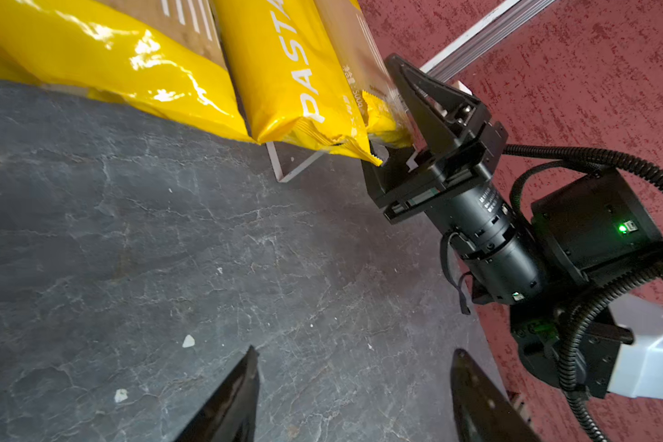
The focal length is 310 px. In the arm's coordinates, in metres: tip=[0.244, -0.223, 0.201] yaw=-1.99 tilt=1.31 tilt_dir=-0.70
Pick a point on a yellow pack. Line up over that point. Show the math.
Yellow pack: pixel (301, 109)
Going straight down, the gripper lands at: (125, 431)
Error right in the picture ≈ -0.032 m, ignoring height (the point only appears right of the landing spot because of the viewpoint)
Error up in the picture ≈ 0.095 m
Picture right, in the arm's axes = (cos(yaw), sin(yaw)) = (cos(-1.99), sin(-1.99)) = (-0.407, -0.913)
Picture up, in the arm's axes = (-sin(yaw), cos(yaw)) = (0.913, -0.407)
Move = error right · picture right + error up · picture up = -0.032 · (-0.407, -0.913) + 0.095 · (0.913, -0.407) = (0.100, -0.009) m
Goal = tip + move = (0.244, -0.223) + (0.100, -0.009) = (0.344, -0.232) m
Distance to move = √(0.100² + (-0.009)²) = 0.100 m
Lined up already (within 0.02 m)? 0.100 ≥ 0.02, so no
